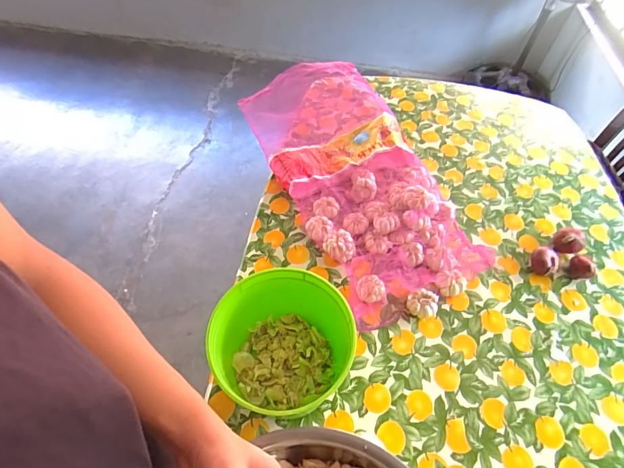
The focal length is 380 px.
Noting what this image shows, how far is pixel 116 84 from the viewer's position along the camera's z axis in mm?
2288

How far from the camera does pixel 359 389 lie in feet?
2.16

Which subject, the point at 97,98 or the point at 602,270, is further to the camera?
the point at 97,98

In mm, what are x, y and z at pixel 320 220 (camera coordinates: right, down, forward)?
(18, -28, 818)

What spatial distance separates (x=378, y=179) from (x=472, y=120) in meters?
0.38

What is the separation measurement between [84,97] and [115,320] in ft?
7.90

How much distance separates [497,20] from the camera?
205.4cm

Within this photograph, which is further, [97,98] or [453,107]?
[97,98]

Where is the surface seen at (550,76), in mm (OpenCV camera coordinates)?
(1371, -904, 2183)

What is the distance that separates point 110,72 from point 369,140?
2.10m

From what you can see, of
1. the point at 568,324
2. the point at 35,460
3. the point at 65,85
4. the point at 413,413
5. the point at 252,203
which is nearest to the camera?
the point at 35,460

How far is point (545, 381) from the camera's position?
0.67m

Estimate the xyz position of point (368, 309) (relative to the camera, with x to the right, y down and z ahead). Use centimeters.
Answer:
(10.9, 14.6, 73.6)

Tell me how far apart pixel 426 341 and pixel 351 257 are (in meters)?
0.21

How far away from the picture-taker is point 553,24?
77.62 inches

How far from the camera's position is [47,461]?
235 mm

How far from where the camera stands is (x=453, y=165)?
0.98m

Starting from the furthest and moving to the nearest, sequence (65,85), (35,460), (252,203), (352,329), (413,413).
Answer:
(65,85) → (252,203) → (413,413) → (352,329) → (35,460)

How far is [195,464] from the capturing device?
1.251 ft

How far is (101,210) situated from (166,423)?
1.60m

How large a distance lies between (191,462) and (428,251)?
22.74 inches

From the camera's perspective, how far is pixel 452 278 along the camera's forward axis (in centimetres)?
74.5

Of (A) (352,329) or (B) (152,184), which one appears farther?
(B) (152,184)
